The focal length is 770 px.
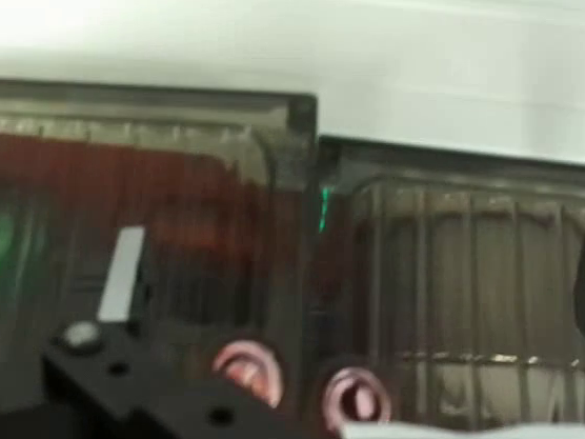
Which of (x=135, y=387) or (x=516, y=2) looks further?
(x=516, y=2)

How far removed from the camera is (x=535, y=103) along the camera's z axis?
20.9cm

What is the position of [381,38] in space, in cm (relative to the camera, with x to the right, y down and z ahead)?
(2.4, -4.9, 20.7)

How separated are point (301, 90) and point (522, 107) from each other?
58mm

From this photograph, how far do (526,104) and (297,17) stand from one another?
65 millimetres

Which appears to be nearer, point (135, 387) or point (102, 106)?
point (135, 387)

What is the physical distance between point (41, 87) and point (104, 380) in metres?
0.115

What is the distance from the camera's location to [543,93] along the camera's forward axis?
210 mm

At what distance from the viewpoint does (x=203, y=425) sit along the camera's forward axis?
0.295ft

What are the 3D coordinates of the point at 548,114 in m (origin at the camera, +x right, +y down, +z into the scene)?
(0.067, -0.028, 0.209)

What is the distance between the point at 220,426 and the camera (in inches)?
3.55

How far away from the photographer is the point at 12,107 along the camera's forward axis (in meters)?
0.195

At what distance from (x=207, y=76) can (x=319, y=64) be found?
0.030 m

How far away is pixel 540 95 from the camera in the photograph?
0.210 metres

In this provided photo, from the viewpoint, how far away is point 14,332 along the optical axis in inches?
12.10

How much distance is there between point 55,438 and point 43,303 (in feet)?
0.699

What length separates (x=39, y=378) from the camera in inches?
4.37

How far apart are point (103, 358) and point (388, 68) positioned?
126 millimetres

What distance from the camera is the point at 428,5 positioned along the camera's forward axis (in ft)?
0.689

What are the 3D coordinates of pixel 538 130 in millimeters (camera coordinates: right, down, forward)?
(64, -24, 208)
